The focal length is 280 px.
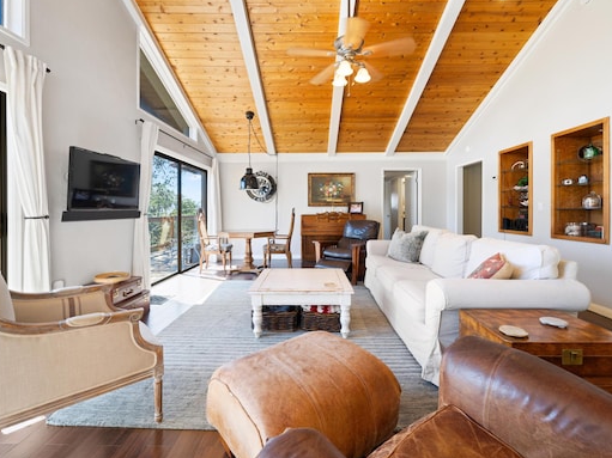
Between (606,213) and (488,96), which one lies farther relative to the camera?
(488,96)

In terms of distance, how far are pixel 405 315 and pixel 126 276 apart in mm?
2532

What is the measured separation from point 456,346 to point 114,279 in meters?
2.77

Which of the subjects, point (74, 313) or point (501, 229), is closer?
point (74, 313)

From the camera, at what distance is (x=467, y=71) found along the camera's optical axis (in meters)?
4.01

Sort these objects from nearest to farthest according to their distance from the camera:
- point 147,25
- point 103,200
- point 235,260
point 103,200 → point 147,25 → point 235,260

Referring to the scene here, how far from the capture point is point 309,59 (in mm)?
3774

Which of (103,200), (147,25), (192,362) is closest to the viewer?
(192,362)

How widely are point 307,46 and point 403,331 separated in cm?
355

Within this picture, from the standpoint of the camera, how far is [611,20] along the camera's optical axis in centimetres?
278

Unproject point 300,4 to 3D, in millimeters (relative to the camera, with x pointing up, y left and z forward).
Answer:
(2563, 66, 3127)

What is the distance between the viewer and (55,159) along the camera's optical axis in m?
2.38

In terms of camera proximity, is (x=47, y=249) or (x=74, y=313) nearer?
(x=74, y=313)

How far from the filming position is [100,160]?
2.73 metres

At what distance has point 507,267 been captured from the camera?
1960 mm

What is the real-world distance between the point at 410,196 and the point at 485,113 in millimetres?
2562

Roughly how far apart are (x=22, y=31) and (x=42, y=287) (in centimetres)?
191

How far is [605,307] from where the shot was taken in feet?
9.83

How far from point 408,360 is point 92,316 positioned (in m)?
2.01

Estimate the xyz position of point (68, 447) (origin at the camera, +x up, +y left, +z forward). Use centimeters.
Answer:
(-106, 115, 142)

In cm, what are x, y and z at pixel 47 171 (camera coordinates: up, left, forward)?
(48, 212, 232)

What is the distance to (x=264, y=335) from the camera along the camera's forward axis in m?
2.55

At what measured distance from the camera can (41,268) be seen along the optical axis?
217 cm
